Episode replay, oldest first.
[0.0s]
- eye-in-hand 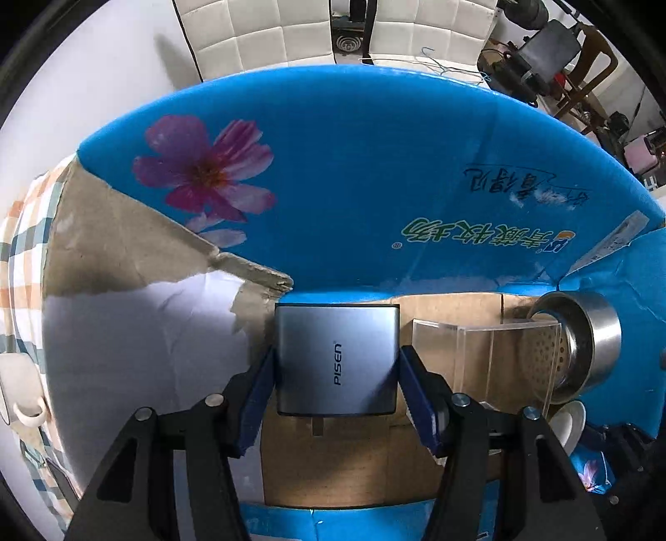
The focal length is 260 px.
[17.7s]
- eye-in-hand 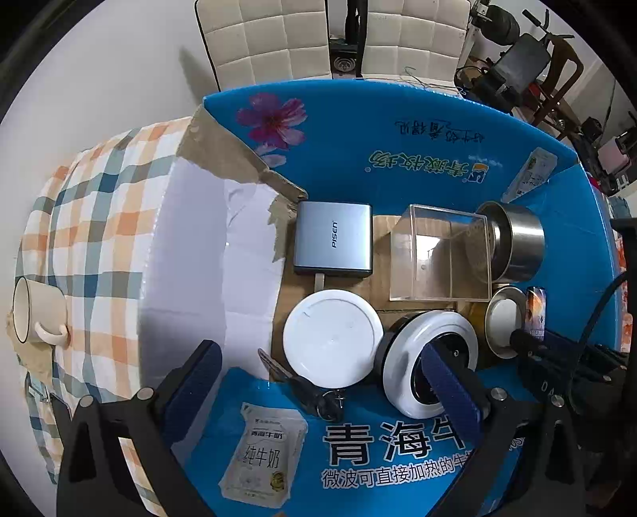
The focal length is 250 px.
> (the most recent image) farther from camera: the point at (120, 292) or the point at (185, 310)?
the point at (120, 292)
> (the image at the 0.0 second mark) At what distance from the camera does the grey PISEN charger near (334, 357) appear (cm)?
about 10.7 cm
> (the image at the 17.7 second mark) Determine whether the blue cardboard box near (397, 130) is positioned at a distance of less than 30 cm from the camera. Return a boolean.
true
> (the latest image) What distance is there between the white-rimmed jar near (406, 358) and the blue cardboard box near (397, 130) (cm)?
about 14.7 cm
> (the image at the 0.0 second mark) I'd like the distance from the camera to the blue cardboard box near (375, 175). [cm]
about 7.1 cm
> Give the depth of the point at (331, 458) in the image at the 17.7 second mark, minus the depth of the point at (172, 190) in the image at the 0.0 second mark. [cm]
4.7 cm
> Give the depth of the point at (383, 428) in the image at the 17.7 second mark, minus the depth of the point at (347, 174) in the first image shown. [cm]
6.5 cm
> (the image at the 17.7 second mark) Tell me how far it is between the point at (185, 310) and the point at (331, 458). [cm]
about 12.3 cm
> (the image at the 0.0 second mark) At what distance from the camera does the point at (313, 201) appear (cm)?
about 8.1 cm
